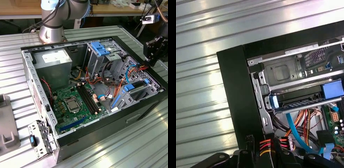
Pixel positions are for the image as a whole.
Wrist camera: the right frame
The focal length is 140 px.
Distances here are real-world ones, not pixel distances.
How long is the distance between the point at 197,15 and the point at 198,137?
31.9cm

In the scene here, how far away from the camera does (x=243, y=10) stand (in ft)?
1.171

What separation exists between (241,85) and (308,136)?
0.622 feet

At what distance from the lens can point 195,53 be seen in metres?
0.352

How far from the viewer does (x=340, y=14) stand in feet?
1.196

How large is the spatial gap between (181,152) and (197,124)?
0.274ft

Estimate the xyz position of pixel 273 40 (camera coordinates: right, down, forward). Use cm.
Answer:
(1.7, -5.6, 17.9)

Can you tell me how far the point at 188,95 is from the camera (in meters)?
0.348

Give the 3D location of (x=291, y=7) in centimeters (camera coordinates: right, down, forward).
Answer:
(8.1, -19.8, 36.2)

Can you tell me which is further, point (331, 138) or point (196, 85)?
point (196, 85)

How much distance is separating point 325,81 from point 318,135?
0.280 ft

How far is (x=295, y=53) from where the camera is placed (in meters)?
0.187

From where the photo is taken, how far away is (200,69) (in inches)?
13.83

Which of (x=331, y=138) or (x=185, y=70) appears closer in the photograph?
(x=331, y=138)

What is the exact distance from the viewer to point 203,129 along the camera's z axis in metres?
0.346

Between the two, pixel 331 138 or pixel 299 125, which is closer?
pixel 331 138

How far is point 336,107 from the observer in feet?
0.956
